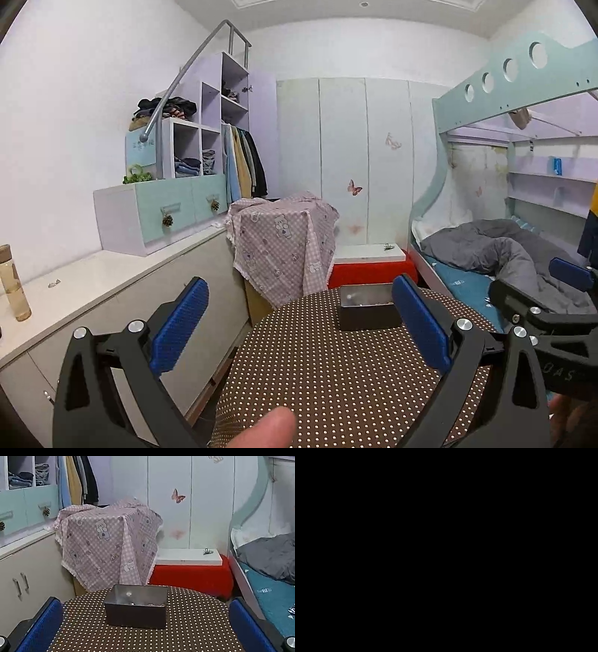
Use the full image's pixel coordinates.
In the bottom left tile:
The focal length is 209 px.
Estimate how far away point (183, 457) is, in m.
1.72
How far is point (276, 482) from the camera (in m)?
1.61
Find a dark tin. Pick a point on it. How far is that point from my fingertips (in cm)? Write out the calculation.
Where the fingertips would meet: at (146, 598), depth ≈ 12.9 cm
Dark tin: at (136, 611), depth ≈ 44.6 cm
Forward = object depth - fingertip depth = 44.6 - 12.9 = 31.7 cm
Right of the fingertips ≈ -2.0 cm
Down from the fingertips ≈ 12.1 cm
Distance = √(forward² + right² + down²) = √(31.7² + (-2.0)² + 12.1²) = 34.0 cm
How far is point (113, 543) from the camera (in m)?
1.25
